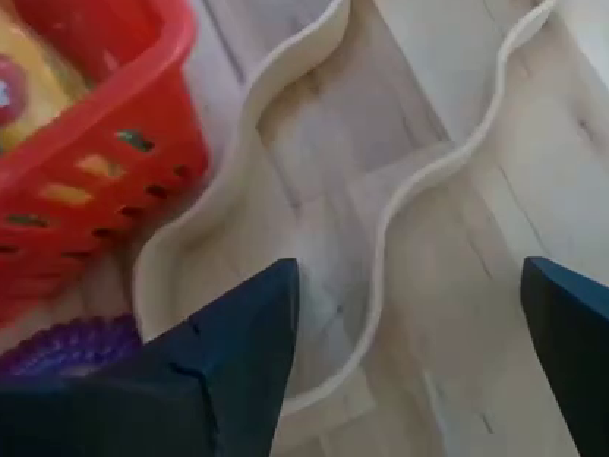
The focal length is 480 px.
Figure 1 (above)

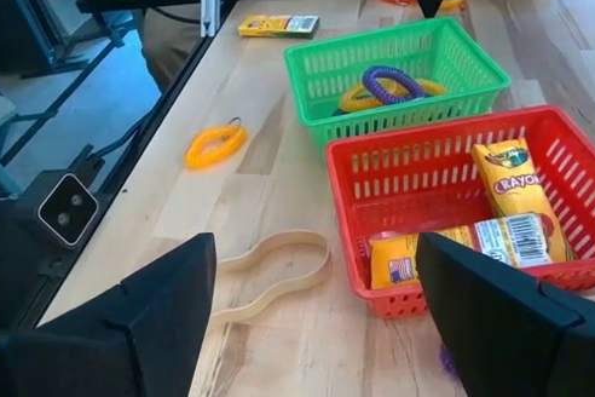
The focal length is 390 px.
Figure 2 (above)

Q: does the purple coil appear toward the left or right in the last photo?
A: Right.
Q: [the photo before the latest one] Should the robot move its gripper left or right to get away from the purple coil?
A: Right.
